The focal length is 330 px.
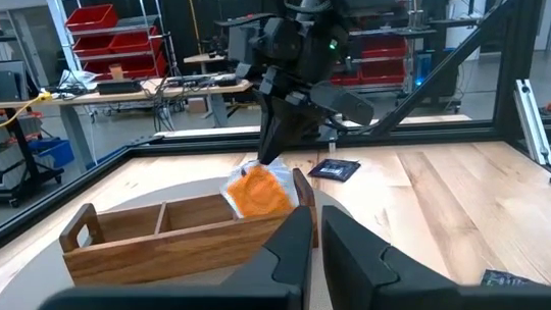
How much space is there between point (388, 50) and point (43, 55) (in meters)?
4.49

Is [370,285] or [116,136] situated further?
[116,136]

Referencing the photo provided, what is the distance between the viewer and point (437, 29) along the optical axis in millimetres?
3399

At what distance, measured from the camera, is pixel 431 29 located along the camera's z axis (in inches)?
134.98

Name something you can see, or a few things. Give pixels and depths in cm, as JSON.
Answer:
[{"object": "tray", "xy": [162, 238], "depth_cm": 31.3}, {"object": "orange sachet", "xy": [257, 192], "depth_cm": 35.7}]

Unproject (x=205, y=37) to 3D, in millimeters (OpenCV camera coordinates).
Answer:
(-912, -1543, 4410)

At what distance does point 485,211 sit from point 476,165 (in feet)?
0.46

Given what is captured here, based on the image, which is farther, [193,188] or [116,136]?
[116,136]

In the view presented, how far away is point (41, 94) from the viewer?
85.42 inches

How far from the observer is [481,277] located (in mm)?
283

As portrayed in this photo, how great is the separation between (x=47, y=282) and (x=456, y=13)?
414.2 cm

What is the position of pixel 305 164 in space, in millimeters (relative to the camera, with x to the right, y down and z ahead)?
(52, 17, 565)

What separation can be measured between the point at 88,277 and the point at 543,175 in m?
0.57

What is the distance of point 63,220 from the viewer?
466 mm

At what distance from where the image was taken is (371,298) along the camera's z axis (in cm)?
6.0

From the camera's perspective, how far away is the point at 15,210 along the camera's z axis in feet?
8.00

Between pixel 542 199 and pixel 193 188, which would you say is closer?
pixel 542 199

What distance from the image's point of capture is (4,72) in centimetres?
216.8
